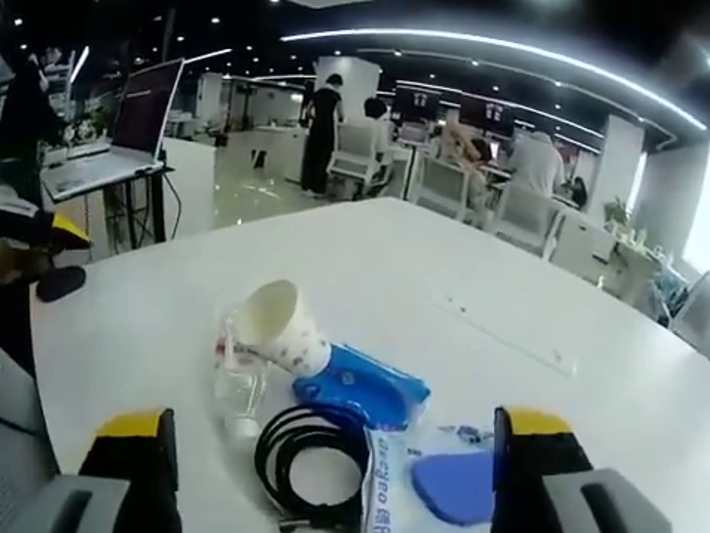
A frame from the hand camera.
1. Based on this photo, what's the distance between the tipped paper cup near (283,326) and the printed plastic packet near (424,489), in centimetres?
They're about 18.4 cm apart.
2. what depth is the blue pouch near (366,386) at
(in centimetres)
Estimated at 31.1 cm.
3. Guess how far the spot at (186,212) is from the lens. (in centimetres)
The spot at (186,212) sits about 187.9 cm away.
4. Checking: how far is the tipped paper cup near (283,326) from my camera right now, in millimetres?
It's about 250 mm away.
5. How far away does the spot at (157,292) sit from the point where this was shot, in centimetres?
The camera is 40.8 cm from the spot at (157,292).
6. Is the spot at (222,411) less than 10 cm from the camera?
No.
